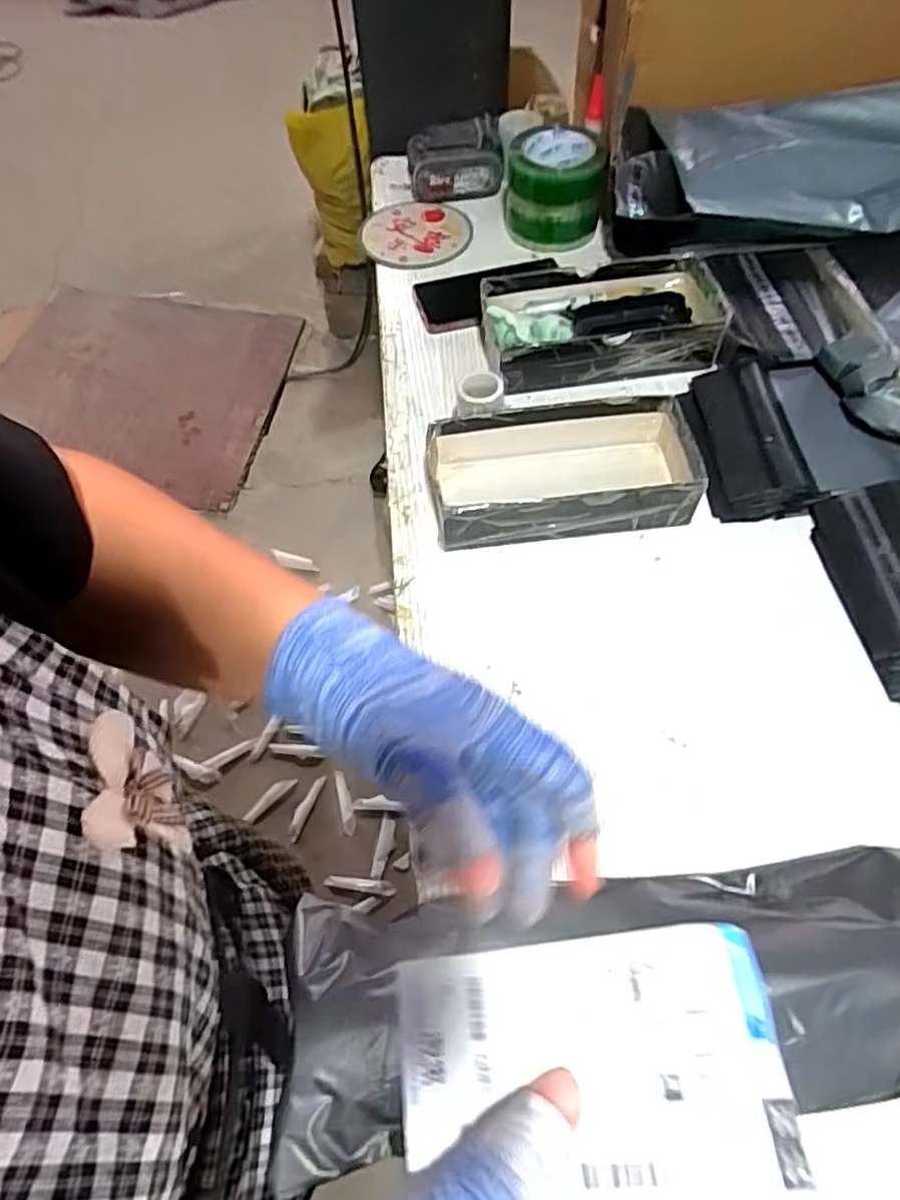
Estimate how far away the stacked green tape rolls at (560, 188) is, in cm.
78.4
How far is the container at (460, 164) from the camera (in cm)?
85.0
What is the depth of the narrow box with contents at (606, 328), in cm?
68.1
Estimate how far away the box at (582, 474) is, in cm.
59.2
